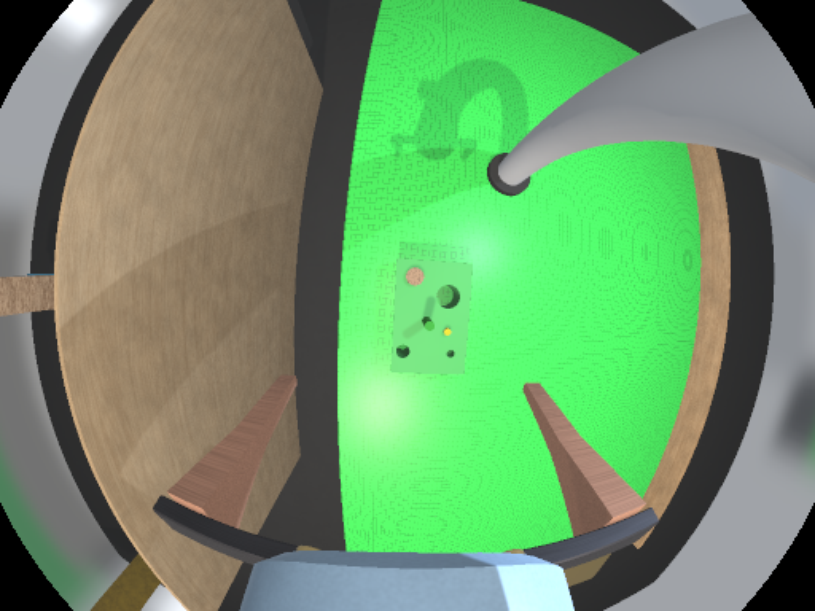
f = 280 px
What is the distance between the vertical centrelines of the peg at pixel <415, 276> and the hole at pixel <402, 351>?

12.5 cm

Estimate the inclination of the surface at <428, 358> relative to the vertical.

90 deg

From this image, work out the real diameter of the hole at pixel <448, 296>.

3.9 cm

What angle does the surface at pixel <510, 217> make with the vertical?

90 deg

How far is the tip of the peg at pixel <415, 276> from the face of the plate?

0.8 cm

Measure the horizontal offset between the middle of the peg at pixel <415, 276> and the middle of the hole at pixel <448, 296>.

6.4 cm

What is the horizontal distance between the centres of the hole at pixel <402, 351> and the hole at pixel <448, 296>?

11.8 cm

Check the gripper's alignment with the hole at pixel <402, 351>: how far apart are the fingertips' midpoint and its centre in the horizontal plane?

7.2 cm

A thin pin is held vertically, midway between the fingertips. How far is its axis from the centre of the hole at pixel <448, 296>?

7.6 cm

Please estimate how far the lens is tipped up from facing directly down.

5 deg

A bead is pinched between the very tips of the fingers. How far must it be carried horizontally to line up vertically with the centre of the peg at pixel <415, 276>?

5.5 cm

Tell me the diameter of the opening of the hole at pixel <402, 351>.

2.3 cm

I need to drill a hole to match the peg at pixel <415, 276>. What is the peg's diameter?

2.9 cm

